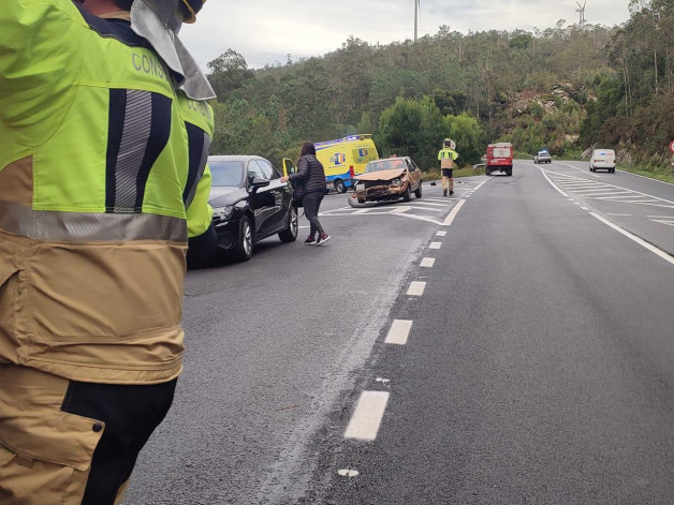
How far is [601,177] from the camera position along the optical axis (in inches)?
1833

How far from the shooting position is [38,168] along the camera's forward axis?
73.6 inches

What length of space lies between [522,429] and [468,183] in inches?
1497

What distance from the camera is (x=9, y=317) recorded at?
1914 mm

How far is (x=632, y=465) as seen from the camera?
12.0 feet

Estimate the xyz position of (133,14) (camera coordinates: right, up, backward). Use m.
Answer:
(-0.52, 0.61, -2.01)

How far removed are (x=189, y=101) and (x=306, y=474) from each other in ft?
6.70

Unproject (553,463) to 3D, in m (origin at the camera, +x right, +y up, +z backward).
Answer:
(1.08, -1.05, -3.70)

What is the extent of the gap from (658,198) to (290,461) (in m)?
25.5

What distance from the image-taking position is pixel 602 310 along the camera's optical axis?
291 inches

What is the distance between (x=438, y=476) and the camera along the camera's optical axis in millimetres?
3580

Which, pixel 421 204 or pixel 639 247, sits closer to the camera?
pixel 639 247

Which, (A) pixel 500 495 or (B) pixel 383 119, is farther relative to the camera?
(B) pixel 383 119

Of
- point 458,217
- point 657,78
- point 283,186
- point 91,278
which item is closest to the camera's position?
point 91,278

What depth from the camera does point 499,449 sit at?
12.8 feet

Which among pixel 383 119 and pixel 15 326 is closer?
pixel 15 326

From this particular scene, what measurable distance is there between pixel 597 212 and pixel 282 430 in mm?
17244

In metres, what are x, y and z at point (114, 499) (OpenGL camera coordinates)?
(-0.58, -0.65, -2.05)

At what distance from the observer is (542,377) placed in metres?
5.18

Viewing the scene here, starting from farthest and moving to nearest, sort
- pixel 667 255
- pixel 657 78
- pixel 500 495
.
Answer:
pixel 657 78, pixel 667 255, pixel 500 495

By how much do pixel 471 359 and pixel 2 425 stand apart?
13.7 ft

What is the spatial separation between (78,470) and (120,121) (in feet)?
2.78

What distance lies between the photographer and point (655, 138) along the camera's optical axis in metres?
58.7
